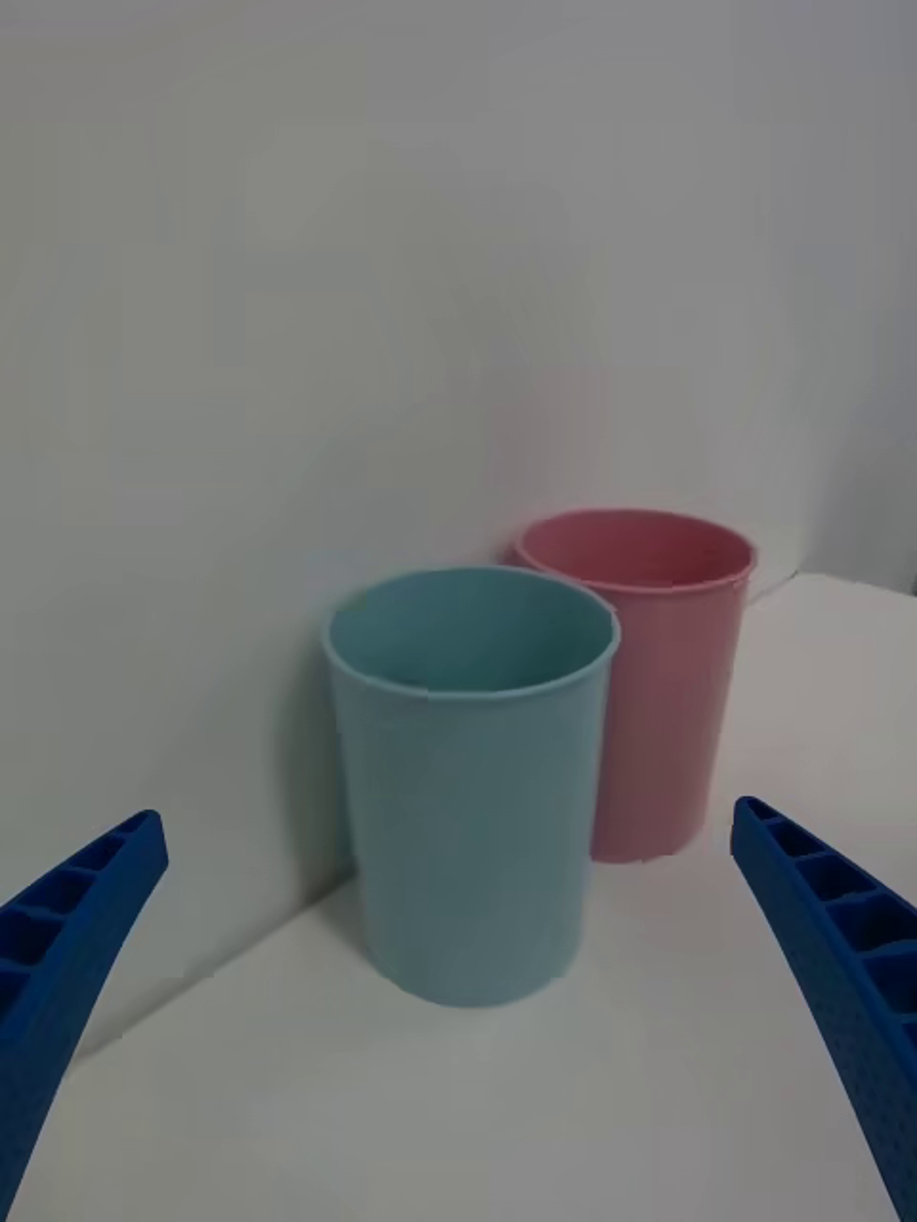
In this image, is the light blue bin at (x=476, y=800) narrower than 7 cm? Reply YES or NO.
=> NO
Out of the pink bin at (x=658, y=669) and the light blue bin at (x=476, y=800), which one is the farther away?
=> pink bin
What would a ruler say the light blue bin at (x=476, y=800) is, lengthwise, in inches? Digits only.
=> 10.5
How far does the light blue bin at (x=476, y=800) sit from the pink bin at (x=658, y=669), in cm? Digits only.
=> 16.6
